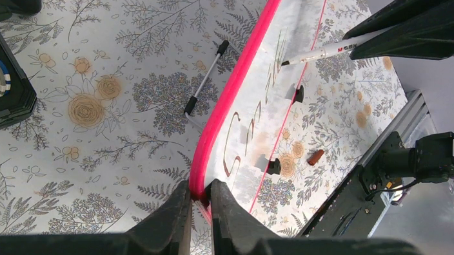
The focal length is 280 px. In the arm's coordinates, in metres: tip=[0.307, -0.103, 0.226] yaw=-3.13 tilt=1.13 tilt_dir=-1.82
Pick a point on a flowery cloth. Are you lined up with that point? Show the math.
Flowery cloth: at (59, 175)
Spot straight below the gripper: (119, 196)
Gap right in the picture ≈ -0.066 m
Gap up in the picture ≈ 0.022 m
Picture right, in the arm's axes = (cos(yaw), sin(yaw)) = (cos(-3.13), sin(-3.13)) = (-1.000, -0.012)
Picture up, in the arm's axes = (-sin(yaw), cos(yaw)) = (0.012, -1.000)
Move = gap right × picture right + gap up × picture up = -0.066 × (-1.000, -0.012) + 0.022 × (0.012, -1.000) = (0.066, -0.021) m
New position = tip + move = (0.307, -0.103) + (0.066, -0.021) = (0.373, -0.124) m
Distance to move = √(0.066² + (-0.021)²) = 0.069 m
Lined up (within 0.02 m)? 0.069 ≥ 0.02, so no
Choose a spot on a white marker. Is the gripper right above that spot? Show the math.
White marker: at (344, 46)
Spot straight below the gripper: (119, 196)
Gap right in the picture ≈ 0.122 m
Gap up in the picture ≈ 0.117 m
Picture right, in the arm's axes = (cos(yaw), sin(yaw)) = (cos(-3.13), sin(-3.13)) = (-1.000, -0.012)
Picture up, in the arm's axes = (-sin(yaw), cos(yaw)) = (0.012, -1.000)
Move = gap right × picture right + gap up × picture up = 0.122 × (-1.000, -0.012) + 0.117 × (0.012, -1.000) = (-0.121, -0.118) m
New position = tip + move = (0.307, -0.103) + (-0.121, -0.118) = (0.186, -0.221) m
Distance to move = √((-0.121)² + (-0.118)²) = 0.169 m
Lined up (within 0.02 m)? 0.169 ≥ 0.02, so no
